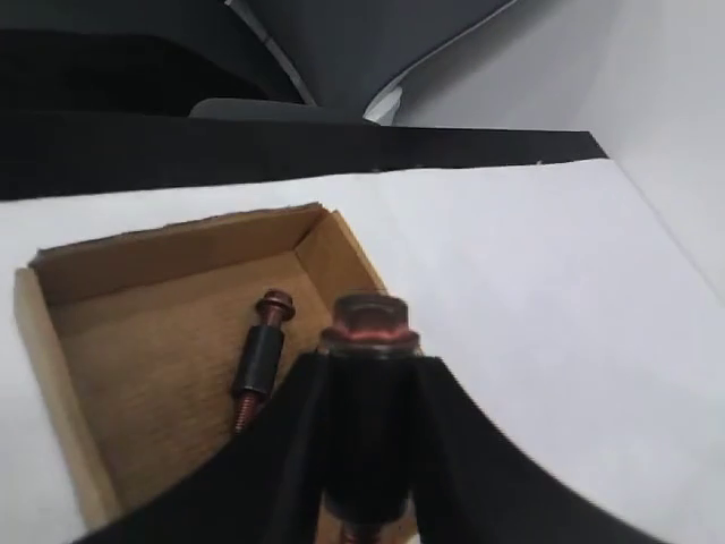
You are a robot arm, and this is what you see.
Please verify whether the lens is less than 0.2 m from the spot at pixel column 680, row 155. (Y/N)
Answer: N.
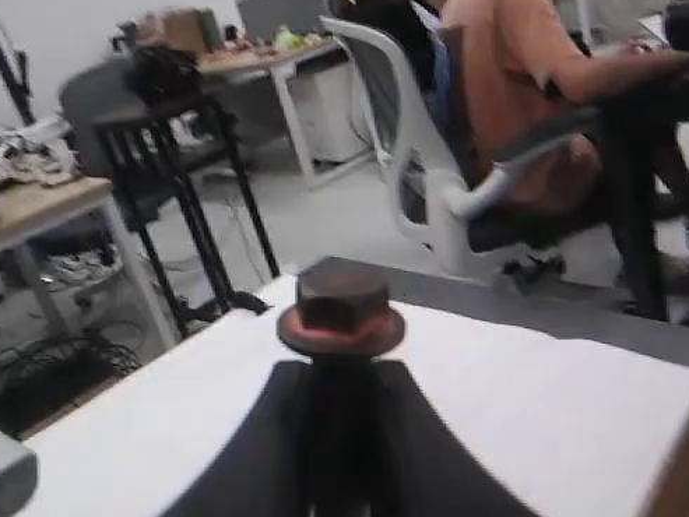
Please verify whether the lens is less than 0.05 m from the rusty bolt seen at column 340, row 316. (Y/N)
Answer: N.
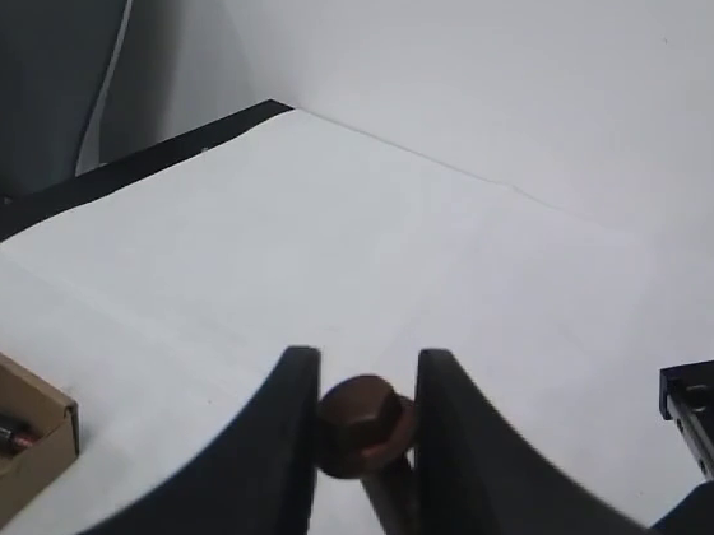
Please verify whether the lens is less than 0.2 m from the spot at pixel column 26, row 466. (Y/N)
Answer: N.
